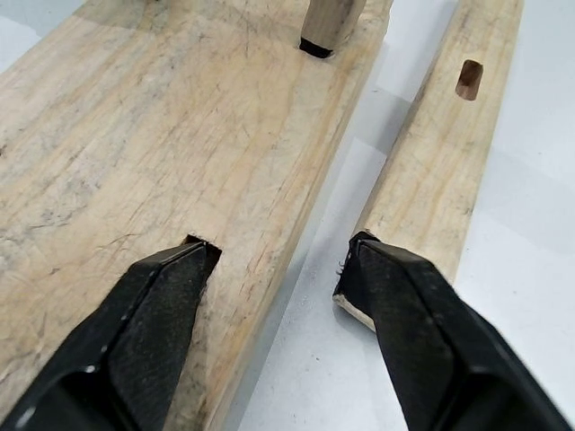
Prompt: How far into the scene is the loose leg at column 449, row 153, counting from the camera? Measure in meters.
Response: roughly 0.113 meters

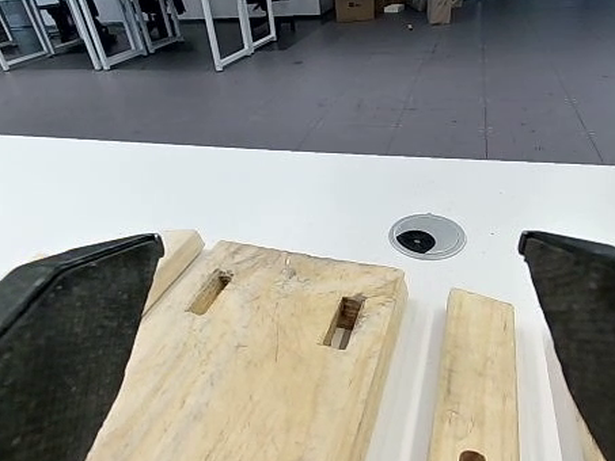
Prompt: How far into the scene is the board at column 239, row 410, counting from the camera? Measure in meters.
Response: roughly 0.195 meters

